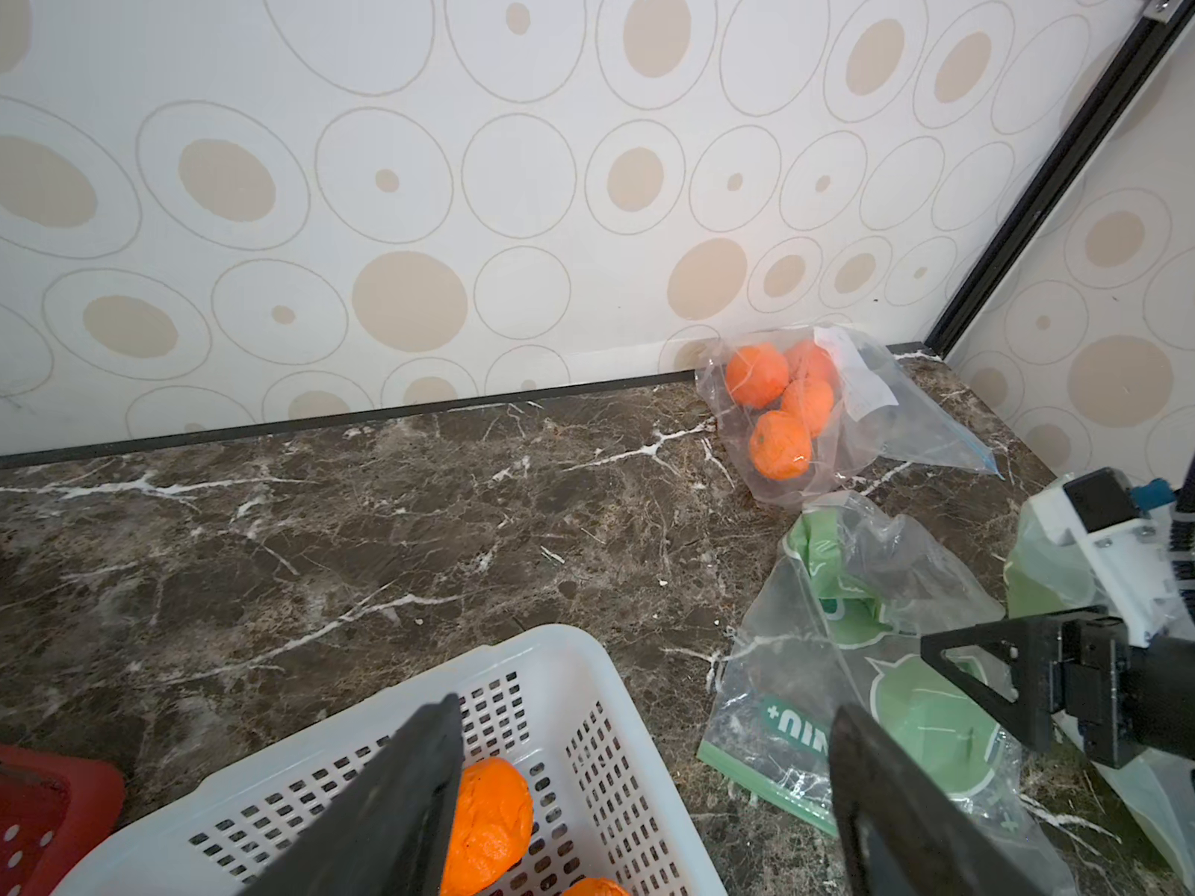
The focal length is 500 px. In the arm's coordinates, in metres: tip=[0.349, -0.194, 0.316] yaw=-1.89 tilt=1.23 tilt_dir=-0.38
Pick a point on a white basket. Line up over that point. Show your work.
White basket: pixel (547, 707)
Spot straight below the gripper: (563, 884)
Gap right in the image ≈ -0.020 m
Gap up in the image ≈ 0.081 m
Image right, in the arm's axes = (cos(yaw), sin(yaw)) = (cos(-1.89), sin(-1.89)) = (-0.314, -0.949)
Image up, in the arm's axes = (-sin(yaw), cos(yaw)) = (0.949, -0.314)
Move = gap right × image right + gap up × image up = -0.020 × (-0.314, -0.949) + 0.081 × (0.949, -0.314) = (0.083, -0.006) m
Target = tip + move = (0.349, -0.194) + (0.083, -0.006) = (0.432, -0.200) m
Distance to move = √(0.083² + (-0.006)²) = 0.083 m
Lined up already (within 0.02 m)? 0.083 ≥ 0.02, so no
